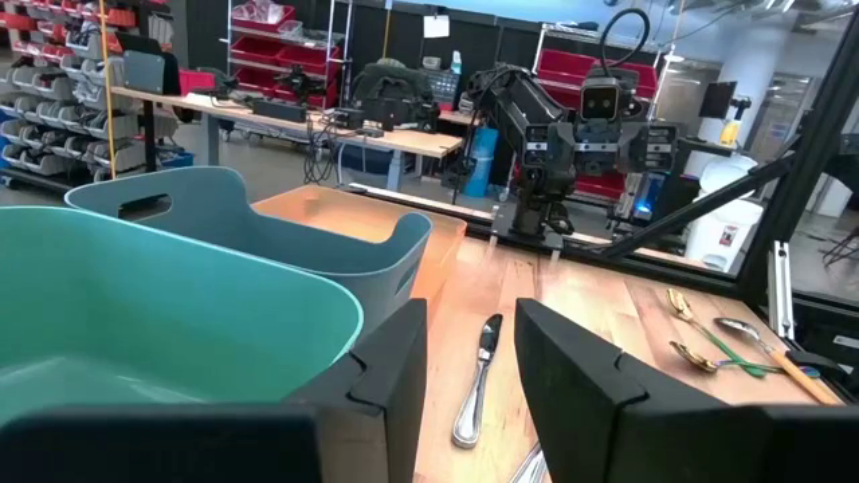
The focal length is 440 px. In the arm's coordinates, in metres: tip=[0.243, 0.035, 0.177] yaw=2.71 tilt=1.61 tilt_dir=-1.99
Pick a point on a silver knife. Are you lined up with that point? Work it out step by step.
Silver knife: pixel (466, 427)
Spot straight below the gripper: below the image
Offset right in the image ~ 0.048 m
Offset up in the image ~ 0.180 m
Image right, in the arm's axes = (cos(yaw), sin(yaw)) = (cos(2.71), sin(2.71)) = (-0.908, 0.418)
Image up, in the arm's axes = (-sin(yaw), cos(yaw)) = (-0.418, -0.908)
Move = offset right * image right + offset up * image up = 0.048 * (-0.908, 0.418) + 0.180 * (-0.418, -0.908) = (-0.119, -0.143) m
New position = tip + move = (0.243, 0.035) + (-0.119, -0.143) = (0.124, -0.108) m
Length of the move = sqrt((-0.119)**2 + (-0.143)**2) = 0.186 m
Lined up (within 0.02 m)? 0.186 >= 0.02, so no
